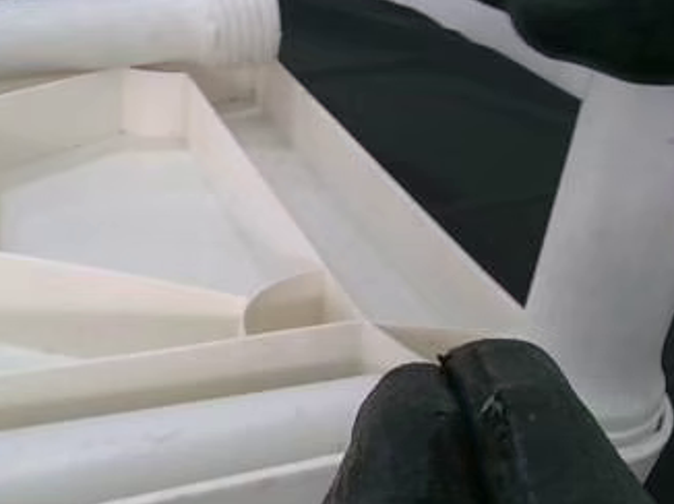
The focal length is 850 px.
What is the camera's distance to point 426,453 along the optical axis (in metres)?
0.072

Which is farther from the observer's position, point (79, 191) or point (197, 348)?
point (79, 191)

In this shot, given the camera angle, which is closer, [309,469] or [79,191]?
[309,469]

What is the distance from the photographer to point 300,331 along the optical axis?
0.745 ft

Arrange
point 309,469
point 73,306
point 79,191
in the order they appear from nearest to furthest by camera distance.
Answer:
point 309,469 < point 73,306 < point 79,191

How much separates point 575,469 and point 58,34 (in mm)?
391

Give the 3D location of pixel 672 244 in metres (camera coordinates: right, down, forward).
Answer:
(0.085, -0.002, 0.210)

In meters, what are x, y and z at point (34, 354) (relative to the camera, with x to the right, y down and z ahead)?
(-0.092, 0.032, 0.265)

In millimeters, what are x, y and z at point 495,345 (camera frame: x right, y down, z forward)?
(17, 10, 90)

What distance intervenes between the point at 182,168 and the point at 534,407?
1.109ft

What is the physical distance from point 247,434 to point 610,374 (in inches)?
3.94

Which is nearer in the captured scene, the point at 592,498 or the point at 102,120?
the point at 592,498

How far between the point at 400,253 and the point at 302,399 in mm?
118

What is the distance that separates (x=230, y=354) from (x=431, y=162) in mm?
267

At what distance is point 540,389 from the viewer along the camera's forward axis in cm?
7.7

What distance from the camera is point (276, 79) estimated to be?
0.450m

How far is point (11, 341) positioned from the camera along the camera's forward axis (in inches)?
10.52

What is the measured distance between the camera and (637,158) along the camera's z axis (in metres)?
0.201

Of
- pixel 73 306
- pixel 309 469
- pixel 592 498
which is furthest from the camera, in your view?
pixel 73 306

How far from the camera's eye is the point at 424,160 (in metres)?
0.466

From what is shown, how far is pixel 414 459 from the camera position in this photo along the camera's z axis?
7.1cm

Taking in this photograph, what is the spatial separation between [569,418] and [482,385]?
1.0 cm

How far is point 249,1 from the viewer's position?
42.7cm
